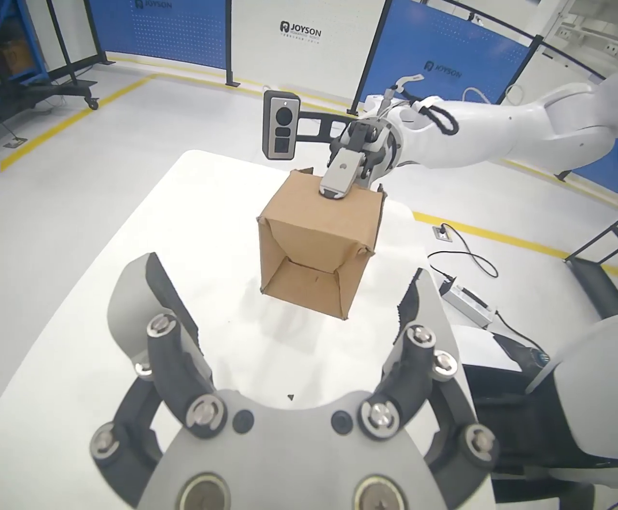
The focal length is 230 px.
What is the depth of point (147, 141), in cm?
161.8
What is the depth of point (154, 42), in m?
2.293
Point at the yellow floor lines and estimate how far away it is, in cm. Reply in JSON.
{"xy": [62, 126], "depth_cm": 156.0}
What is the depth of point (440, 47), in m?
2.082
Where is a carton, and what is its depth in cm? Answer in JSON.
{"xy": [317, 228], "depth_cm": 14.7}
